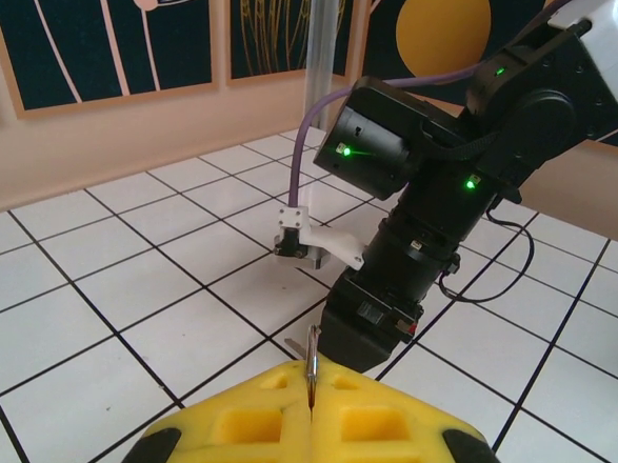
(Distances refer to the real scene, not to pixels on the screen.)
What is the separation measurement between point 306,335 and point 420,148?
0.216m

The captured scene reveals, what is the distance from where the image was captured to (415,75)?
2.600ft

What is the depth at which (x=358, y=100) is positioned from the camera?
0.852 feet

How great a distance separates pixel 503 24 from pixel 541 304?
46.2 centimetres

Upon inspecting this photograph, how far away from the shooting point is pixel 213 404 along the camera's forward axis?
0.072 meters

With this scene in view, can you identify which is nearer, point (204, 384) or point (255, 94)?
point (204, 384)

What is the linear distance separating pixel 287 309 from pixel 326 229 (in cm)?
12.9

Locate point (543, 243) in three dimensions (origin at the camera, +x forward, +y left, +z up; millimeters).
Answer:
(581, -326, -17)

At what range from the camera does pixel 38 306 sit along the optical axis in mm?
400

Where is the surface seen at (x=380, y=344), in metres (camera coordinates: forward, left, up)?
(0.306, -0.052, -0.083)

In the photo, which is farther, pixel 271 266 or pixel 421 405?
pixel 271 266

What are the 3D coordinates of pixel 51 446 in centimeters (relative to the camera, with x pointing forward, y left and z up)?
(28.8, 18.3, -15.3)

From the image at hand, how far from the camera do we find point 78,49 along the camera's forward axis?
1.855ft

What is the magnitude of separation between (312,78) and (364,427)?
929 millimetres

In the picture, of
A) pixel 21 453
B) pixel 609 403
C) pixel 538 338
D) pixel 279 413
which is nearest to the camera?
pixel 279 413

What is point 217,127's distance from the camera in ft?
2.614

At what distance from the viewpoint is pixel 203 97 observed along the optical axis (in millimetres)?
746

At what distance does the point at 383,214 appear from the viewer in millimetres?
615

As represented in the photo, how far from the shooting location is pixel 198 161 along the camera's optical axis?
0.720 metres

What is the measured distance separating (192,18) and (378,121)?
21.53 inches

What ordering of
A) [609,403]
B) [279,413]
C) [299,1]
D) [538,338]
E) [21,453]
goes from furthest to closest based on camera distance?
[299,1]
[538,338]
[609,403]
[21,453]
[279,413]

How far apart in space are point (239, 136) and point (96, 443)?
65.3 cm

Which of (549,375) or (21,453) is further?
(549,375)
